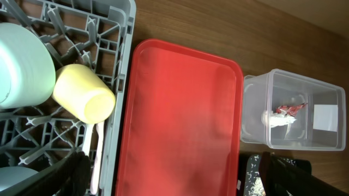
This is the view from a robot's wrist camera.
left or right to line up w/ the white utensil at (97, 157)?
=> left
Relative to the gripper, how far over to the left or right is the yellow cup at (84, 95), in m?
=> 0.119 left
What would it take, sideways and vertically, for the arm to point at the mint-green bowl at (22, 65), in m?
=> 0.183 left, 0.015 up
